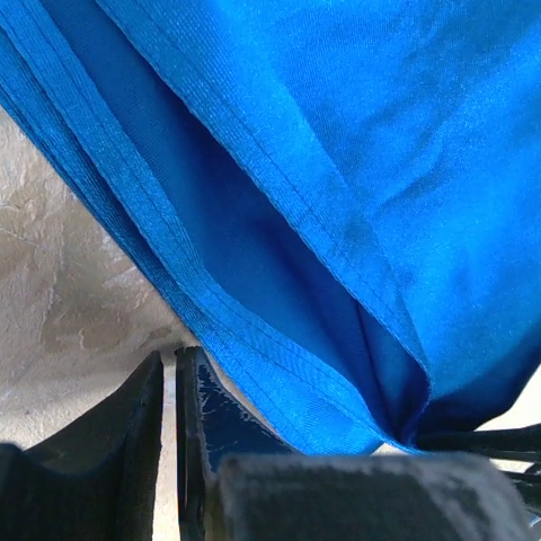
How far is the cloth at (369, 169) from the end of the gripper fingers?
Answer: The cloth at (369, 169) is 8.0 cm away.
